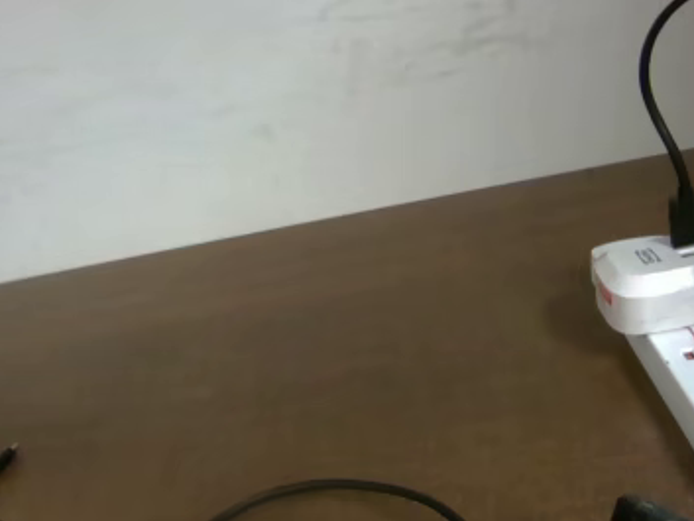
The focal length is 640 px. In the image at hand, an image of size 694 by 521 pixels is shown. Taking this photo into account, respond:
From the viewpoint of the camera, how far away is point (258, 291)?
1.741ft

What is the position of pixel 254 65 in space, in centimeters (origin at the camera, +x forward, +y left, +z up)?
(57.0, 8.3, 17.2)

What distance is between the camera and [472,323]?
1.408ft

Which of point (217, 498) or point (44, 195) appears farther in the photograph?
point (44, 195)

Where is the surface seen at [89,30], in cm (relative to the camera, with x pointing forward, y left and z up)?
(55.5, 22.8, 20.3)

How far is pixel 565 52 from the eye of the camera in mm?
566

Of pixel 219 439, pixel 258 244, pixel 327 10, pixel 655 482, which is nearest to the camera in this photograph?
pixel 655 482

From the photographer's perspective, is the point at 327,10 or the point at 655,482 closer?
the point at 655,482

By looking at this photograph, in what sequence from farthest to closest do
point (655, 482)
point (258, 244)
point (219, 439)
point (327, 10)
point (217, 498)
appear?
point (258, 244) > point (327, 10) > point (219, 439) > point (217, 498) > point (655, 482)

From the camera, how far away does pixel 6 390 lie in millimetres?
473

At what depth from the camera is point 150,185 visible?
0.619 meters

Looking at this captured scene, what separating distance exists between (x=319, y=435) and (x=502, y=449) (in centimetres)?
10.1

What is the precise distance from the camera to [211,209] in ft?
2.072

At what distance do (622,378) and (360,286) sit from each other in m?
0.210

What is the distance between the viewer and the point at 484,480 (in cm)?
31.0

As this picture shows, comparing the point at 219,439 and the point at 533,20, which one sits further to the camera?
the point at 533,20

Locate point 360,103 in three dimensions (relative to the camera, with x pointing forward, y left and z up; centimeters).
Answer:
(58.5, -1.1, 14.1)

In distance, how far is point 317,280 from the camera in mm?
527

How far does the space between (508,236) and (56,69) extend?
42.6cm

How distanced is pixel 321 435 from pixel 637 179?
38.2 centimetres

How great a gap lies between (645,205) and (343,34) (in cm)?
28.7

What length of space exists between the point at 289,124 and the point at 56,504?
378mm

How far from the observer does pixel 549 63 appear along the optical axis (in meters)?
0.570
